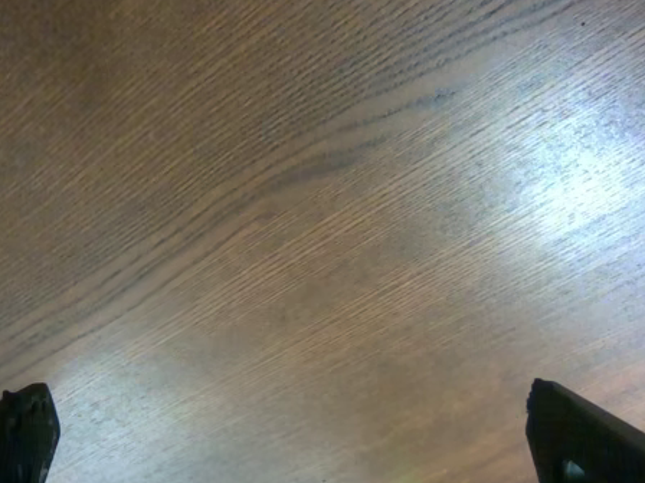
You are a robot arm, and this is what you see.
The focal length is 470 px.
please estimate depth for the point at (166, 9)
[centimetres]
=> ~17.5 cm.
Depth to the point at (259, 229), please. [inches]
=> ~8.9 in.
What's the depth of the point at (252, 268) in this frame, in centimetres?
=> ~23.7 cm.
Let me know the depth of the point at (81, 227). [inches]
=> ~8.4 in.
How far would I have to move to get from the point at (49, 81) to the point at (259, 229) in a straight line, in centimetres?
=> ~11.1 cm.
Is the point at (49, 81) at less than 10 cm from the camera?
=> Nope.
